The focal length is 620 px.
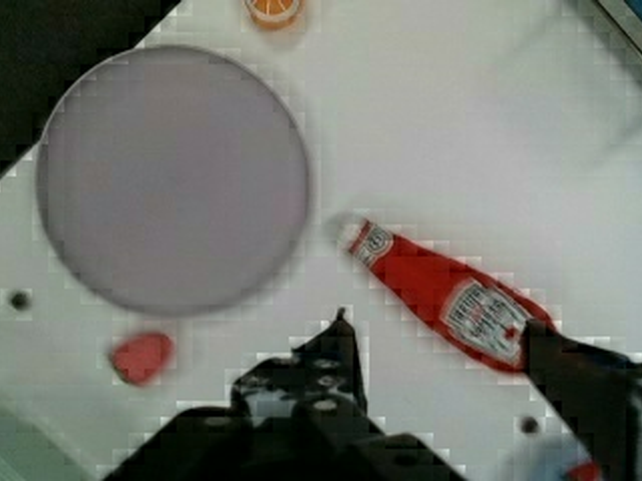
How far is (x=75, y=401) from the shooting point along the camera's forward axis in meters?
0.549

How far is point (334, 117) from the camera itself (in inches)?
21.61

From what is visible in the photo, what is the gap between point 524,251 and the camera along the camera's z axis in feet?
1.833

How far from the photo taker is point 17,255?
52.7 centimetres

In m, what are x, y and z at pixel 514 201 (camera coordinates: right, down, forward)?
(0.174, -0.035, 0.558)

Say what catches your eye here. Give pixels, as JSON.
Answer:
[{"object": "plate", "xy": [173, 181]}]

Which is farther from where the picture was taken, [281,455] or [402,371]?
[402,371]

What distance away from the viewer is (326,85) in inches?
21.51

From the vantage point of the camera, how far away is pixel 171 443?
98mm

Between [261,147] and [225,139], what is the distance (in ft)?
0.103

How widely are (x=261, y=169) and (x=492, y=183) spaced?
207 millimetres

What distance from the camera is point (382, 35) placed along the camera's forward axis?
1.799 ft

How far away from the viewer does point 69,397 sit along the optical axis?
1.800 feet

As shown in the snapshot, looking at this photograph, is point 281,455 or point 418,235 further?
point 418,235

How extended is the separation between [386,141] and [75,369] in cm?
34.1

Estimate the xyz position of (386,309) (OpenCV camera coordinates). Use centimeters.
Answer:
(5.8, 6.2, 55.7)

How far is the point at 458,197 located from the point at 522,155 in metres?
0.070
